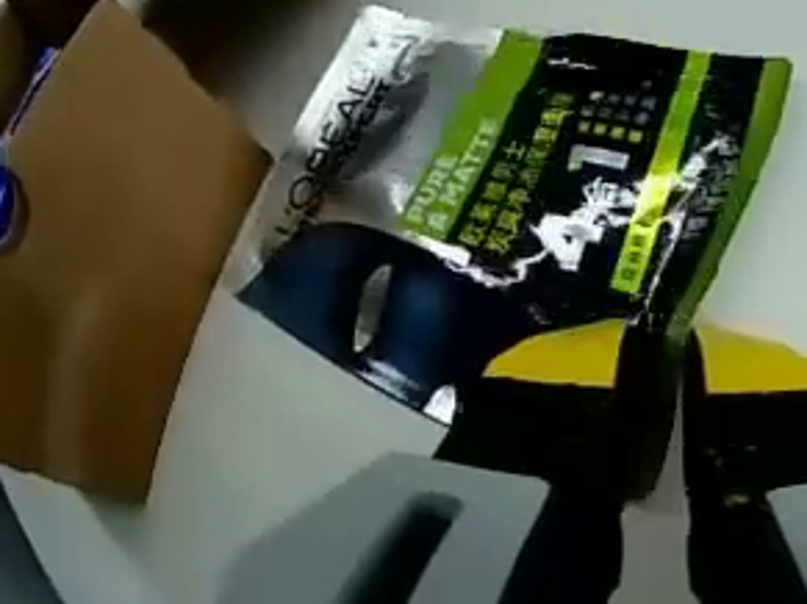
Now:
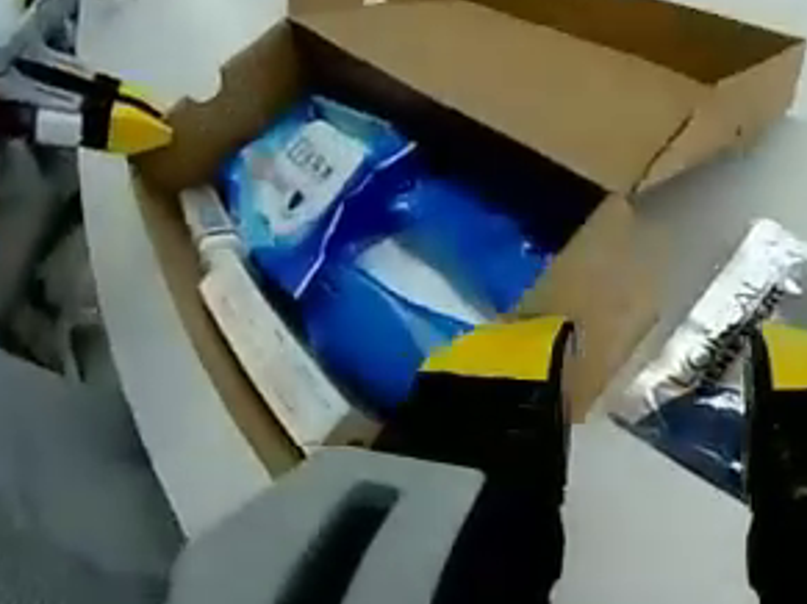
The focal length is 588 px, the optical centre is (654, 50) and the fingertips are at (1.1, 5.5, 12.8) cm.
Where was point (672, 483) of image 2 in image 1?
[283, 355]
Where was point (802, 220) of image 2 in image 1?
out of view
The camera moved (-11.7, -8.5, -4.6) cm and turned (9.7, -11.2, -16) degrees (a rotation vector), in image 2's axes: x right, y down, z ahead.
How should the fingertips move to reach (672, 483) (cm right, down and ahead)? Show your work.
Same point in image 1: (283, 355)
Lens distortion: too large to triangulate
Depth ≈ 18.2 cm
Right of the camera ≈ 0.7 cm
Down from the camera ≈ 16.8 cm
From the fingertips = (right, down, depth) - fingertips = (0.7, 16.8, 18.2) - (1.1, 5.5, 12.8) = (-0.4, 11.3, 5.4) cm
Would the fingertips close on that exact spot? no
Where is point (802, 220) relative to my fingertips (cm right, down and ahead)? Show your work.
Same point in image 1: out of view, so can't triangulate
Depth ≈ 27.8 cm
Right of the camera ≈ 7.4 cm
Down from the camera ≈ 8.5 cm
From the fingertips = (right, down, depth) - fingertips = (7.4, 8.5, 27.8) - (1.1, 5.5, 12.8) = (6.3, 3.0, 15.0) cm
Would the fingertips close on that exact spot? no
